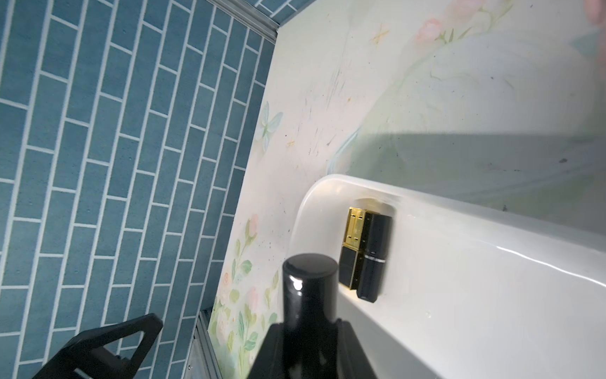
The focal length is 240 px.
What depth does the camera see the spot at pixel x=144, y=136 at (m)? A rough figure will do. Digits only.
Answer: 0.52
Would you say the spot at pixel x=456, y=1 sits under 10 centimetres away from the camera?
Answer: no
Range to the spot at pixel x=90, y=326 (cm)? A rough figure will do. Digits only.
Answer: 52
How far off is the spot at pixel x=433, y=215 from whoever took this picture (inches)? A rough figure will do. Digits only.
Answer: 8
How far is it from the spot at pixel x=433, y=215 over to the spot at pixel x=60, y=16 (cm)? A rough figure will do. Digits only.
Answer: 65
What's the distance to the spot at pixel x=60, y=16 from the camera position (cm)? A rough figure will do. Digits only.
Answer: 42
